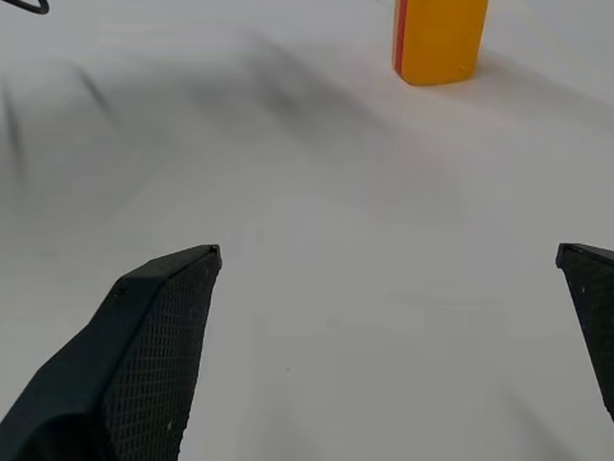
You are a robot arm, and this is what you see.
the spot at pixel (x=305, y=427) depth estimate (metres) = 0.159
the spot at pixel (x=129, y=384) depth (metres) = 0.065
the spot at pixel (x=567, y=119) distance from viewpoint (metres) = 0.304
